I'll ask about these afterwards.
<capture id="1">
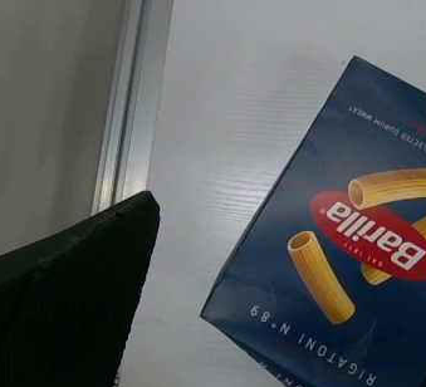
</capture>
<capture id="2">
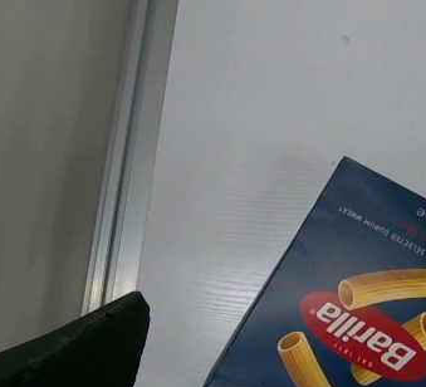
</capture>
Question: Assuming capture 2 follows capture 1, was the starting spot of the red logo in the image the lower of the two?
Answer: no

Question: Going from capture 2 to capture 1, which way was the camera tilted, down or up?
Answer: down

